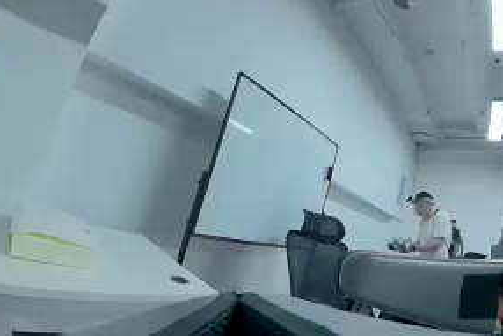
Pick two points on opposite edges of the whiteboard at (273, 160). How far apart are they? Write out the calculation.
Physical size ≈ 84.0 cm
Endpoints: (250, 241), (288, 110)
Size in pixels = √((288 − 250)² + (241 − 110)²) = 136 px
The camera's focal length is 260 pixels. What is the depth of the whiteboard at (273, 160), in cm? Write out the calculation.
Distance = focal length × physical size / size in pixels = 260 × 84.0 / 136 = 160.6 cm
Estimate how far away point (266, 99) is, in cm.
149.0
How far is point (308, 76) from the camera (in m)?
2.012
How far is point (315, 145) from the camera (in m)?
1.854
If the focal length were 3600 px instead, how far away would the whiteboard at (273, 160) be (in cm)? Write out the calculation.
Distance = focal length × physical size / size in pixels = 3600 × 84.0 / 136 = 2223.5 cm
